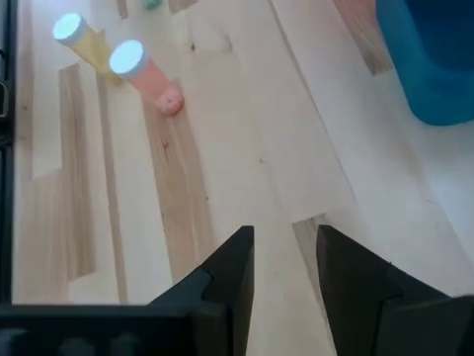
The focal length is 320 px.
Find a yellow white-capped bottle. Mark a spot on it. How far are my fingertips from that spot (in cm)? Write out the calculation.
Where the fingertips would meet: pixel (283, 238), depth: about 10.9 cm
Yellow white-capped bottle: pixel (75, 35), depth: about 24.0 cm
Ahead = object depth - fingertip depth = 24.0 - 10.9 = 13.1 cm
Right of the fingertips: about -14.5 cm
Down from the fingertips: about -13.1 cm
Distance = sqrt(ahead^2 + right^2 + down^2) = sqrt(13.1^2 + (-14.5)^2 + (-13.1)^2) = 23.5 cm
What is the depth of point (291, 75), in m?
0.244
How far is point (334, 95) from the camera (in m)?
0.229
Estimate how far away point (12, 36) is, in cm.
36.6
